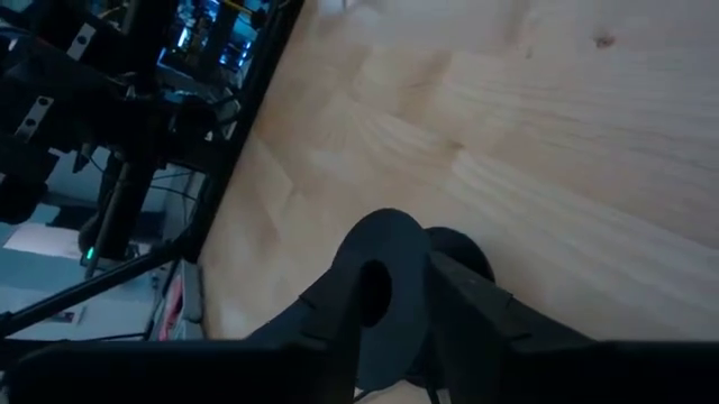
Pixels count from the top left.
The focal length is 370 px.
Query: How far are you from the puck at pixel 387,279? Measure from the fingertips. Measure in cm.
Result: Measured from the fingertips, the puck at pixel 387,279 is 0.7 cm away.
